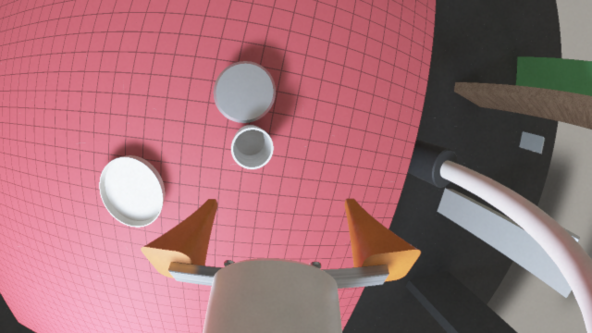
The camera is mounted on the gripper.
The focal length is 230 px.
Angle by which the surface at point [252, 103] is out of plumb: 90°
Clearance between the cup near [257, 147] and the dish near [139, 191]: 127 millimeters
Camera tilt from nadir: 21°
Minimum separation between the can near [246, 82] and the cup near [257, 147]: 5 millimeters
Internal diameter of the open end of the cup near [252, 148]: 50 millimeters
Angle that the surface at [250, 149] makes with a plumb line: 89°
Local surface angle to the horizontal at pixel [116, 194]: 0°
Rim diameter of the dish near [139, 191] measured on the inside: 116 millimeters
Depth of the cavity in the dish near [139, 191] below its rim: 16 millimeters
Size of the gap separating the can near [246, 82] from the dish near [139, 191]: 138 millimeters
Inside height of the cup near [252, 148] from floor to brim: 57 millimeters
